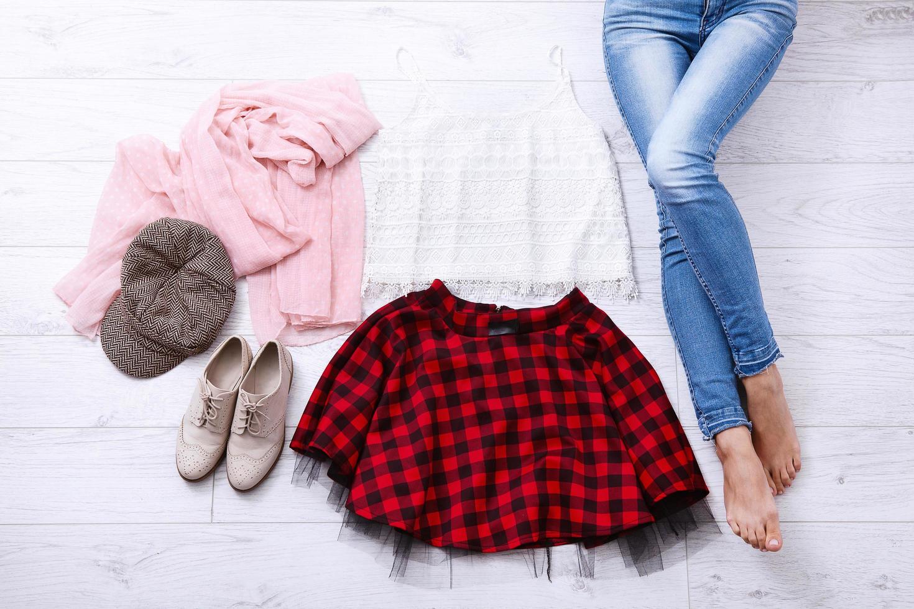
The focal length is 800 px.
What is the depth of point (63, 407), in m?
1.36
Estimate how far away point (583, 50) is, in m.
1.56
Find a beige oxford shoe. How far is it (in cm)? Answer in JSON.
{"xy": [258, 417], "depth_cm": 127.9}
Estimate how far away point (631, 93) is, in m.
1.34
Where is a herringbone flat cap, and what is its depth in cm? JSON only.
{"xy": [168, 297], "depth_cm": 137.3}
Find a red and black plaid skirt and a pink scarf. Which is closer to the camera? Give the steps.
Red and black plaid skirt: at (500, 426), depth ≈ 127.6 cm
Pink scarf: at (249, 206), depth ≈ 142.0 cm
Compare the depths: 127.6 < 142.0
Closer to the camera: red and black plaid skirt
